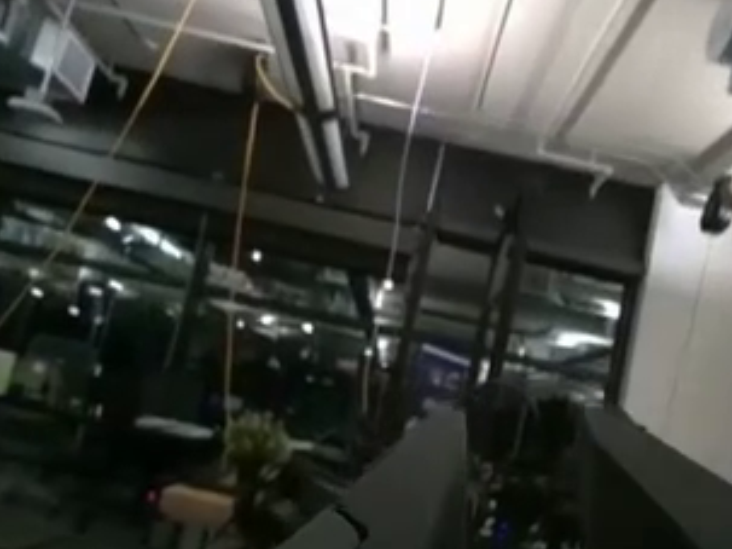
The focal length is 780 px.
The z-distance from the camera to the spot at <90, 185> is 4.85 m.
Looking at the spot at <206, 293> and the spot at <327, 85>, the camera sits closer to the spot at <327, 85>.
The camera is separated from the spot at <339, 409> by 4.52 m.
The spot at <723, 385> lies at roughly 3.94 m from the camera.
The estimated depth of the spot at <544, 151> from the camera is 4.26 m.
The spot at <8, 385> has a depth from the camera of 4.34 m.
